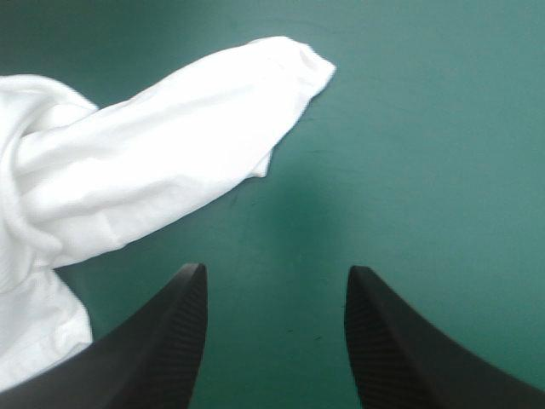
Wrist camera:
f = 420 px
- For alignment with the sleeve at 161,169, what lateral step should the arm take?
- left by 7.5 cm
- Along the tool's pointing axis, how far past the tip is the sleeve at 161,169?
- roughly 16.2 cm
